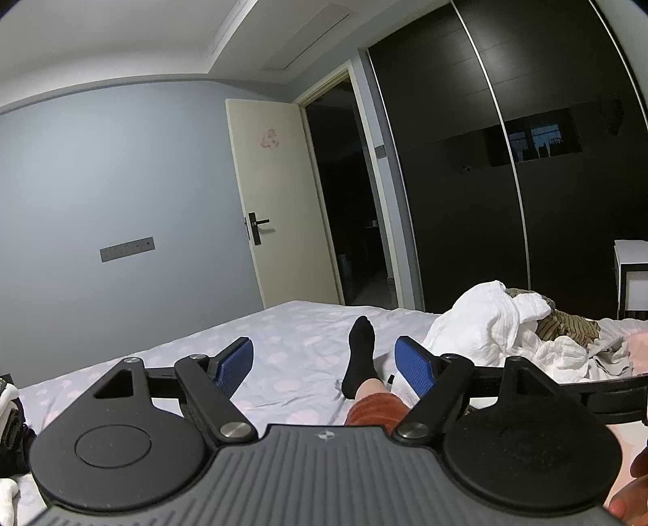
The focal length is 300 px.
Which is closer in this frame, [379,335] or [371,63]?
[379,335]

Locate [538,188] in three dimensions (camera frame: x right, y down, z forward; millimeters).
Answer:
(1140, -440, 1283)

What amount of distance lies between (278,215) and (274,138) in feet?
2.264

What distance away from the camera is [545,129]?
1.144 m

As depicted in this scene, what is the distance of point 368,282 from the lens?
3.705 metres

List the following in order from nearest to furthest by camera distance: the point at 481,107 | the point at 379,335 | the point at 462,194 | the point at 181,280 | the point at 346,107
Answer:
1. the point at 379,335
2. the point at 481,107
3. the point at 462,194
4. the point at 181,280
5. the point at 346,107

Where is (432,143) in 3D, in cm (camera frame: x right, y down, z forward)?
(68.0, -81.5, 173.4)

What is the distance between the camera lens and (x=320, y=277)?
2641mm

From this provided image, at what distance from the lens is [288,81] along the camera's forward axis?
250.4 cm

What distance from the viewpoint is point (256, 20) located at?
152.4 cm

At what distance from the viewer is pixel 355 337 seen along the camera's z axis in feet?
2.367

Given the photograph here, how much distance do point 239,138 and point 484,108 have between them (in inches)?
71.04

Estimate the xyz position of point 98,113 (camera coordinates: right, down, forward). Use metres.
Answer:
(-1.726, -1.194, 1.555)

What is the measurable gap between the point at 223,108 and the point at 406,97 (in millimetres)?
1460

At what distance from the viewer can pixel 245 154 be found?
221.9 centimetres

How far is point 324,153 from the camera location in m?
3.215

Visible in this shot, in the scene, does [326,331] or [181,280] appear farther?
[181,280]

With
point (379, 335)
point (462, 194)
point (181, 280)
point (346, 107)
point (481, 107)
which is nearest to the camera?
point (379, 335)

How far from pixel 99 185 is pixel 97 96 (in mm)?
772

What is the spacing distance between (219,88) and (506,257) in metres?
2.546

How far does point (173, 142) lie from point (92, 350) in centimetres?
162.6

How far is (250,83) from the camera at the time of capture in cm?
230.5

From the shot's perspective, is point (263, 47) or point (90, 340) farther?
point (263, 47)
